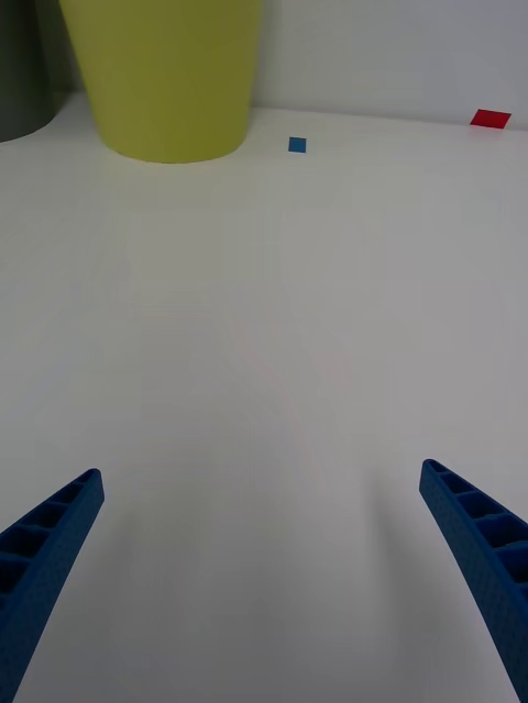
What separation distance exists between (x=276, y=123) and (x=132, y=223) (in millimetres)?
259

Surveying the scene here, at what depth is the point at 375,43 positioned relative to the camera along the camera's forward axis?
484mm

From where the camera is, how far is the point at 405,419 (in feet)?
0.775

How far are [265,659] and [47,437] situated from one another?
0.140m

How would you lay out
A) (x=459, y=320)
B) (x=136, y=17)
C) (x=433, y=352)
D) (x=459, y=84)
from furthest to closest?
(x=459, y=84)
(x=136, y=17)
(x=459, y=320)
(x=433, y=352)

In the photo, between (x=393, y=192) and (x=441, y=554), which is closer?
(x=441, y=554)

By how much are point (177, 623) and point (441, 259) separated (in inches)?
12.07

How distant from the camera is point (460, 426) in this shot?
0.235 metres

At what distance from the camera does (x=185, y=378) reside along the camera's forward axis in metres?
0.244

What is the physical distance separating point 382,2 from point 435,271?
339 mm

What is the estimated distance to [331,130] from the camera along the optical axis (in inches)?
19.73

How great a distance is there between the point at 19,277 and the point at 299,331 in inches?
7.60

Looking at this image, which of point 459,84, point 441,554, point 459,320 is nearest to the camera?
point 441,554

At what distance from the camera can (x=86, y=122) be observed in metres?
0.469

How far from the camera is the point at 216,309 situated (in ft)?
0.932

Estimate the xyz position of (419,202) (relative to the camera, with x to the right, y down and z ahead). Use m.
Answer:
(0.149, -0.142, 0.401)

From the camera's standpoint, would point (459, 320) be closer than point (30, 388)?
No

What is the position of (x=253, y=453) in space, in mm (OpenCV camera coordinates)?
(-3, 49, 216)

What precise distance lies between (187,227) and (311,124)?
10.40 inches

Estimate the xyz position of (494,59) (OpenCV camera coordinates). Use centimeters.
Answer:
(27.1, -34.1, 49.3)

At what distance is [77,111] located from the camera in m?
0.485

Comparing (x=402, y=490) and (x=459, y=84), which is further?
(x=459, y=84)

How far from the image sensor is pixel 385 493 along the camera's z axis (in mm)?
207
